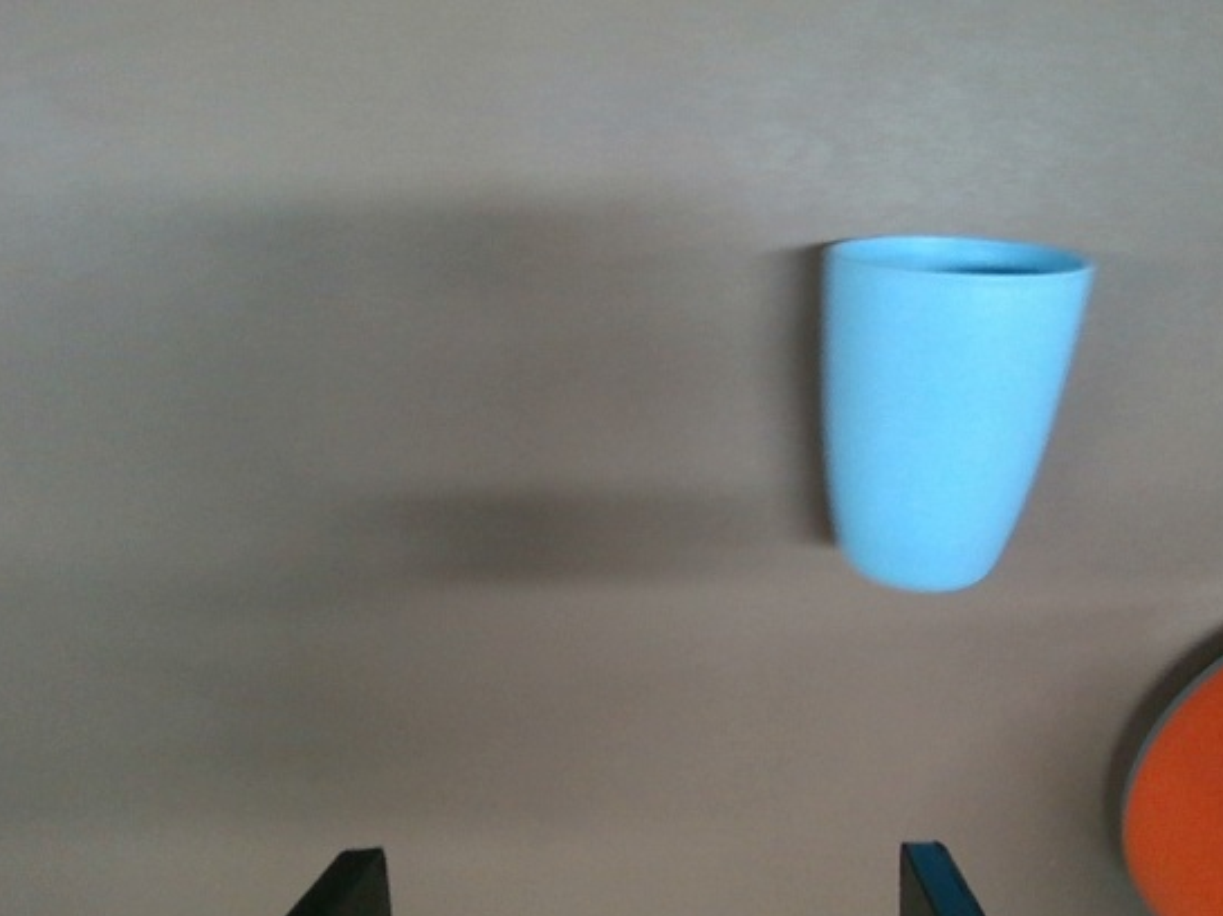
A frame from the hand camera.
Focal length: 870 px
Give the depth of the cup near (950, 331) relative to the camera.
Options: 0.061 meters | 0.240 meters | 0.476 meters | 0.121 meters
0.240 meters
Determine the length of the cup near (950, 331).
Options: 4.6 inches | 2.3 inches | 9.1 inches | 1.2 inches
4.6 inches
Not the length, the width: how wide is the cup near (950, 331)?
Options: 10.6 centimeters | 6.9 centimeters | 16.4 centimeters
6.9 centimeters
